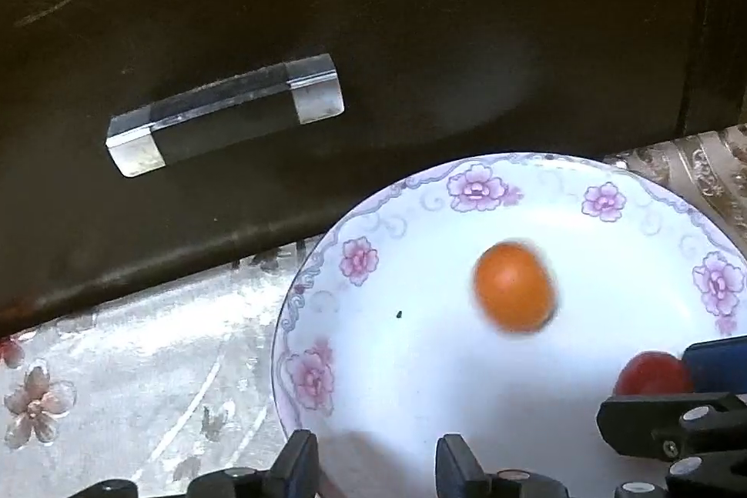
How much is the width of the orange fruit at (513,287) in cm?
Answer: 3.0 centimeters
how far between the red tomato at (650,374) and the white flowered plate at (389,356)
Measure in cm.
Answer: 9.9 centimeters
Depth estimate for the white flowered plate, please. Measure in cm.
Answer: 22.3 centimeters
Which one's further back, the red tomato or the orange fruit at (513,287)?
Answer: The orange fruit
